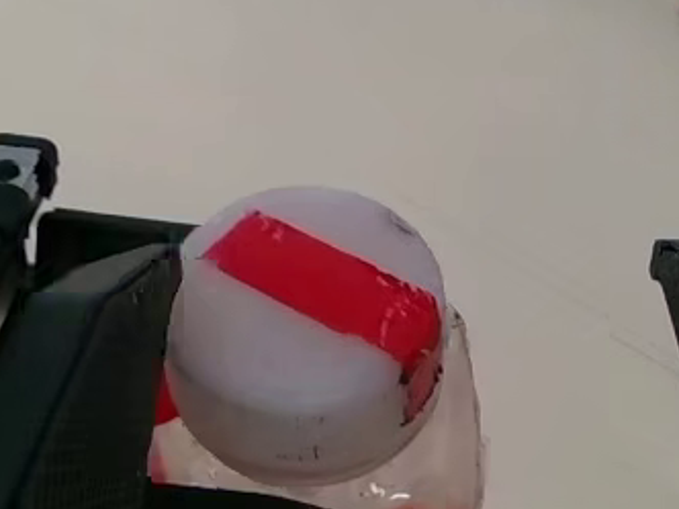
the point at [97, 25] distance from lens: 0.41 metres
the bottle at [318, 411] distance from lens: 0.10 metres
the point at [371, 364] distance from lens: 0.10 metres
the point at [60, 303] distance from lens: 0.08 metres
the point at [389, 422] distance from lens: 0.10 metres
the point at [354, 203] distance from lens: 0.11 metres
